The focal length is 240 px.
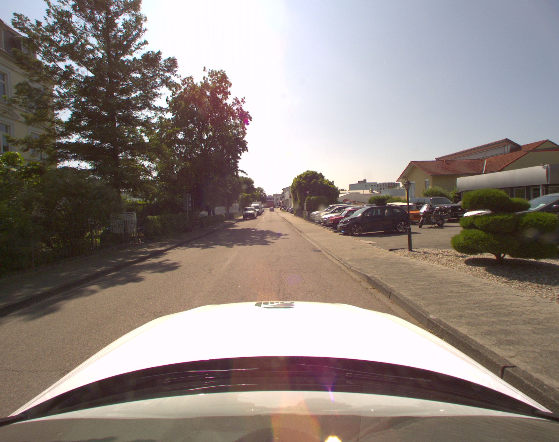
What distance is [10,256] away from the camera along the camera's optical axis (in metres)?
6.03

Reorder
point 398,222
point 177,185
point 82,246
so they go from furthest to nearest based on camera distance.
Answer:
point 177,185 → point 398,222 → point 82,246

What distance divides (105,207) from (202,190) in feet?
38.0

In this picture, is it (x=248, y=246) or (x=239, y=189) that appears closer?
(x=248, y=246)

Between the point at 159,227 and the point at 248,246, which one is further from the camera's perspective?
the point at 159,227

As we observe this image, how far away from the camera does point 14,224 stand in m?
6.04

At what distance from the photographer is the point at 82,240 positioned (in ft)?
27.7

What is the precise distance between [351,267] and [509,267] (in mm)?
3102

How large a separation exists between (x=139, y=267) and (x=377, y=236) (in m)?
10.9

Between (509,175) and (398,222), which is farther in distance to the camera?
(509,175)

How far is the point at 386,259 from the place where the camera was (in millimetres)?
7146

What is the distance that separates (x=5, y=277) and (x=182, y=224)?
11.7 meters

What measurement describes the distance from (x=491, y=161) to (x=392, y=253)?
3286cm

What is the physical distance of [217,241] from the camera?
12.5m

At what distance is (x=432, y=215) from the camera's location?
51.2 feet

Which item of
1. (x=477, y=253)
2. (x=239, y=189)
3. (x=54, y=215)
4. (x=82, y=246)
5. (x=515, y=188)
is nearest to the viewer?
(x=477, y=253)

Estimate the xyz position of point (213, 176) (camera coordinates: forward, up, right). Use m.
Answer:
(23.65, 4.44, -6.63)

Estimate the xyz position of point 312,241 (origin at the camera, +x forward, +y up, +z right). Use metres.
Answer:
(11.88, -0.96, 1.60)

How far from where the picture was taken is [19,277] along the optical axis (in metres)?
6.12

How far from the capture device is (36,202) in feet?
22.9

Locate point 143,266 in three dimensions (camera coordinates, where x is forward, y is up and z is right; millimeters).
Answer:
(7212, -1371, -4147)

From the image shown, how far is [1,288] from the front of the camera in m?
5.18

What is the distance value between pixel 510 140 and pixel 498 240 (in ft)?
116
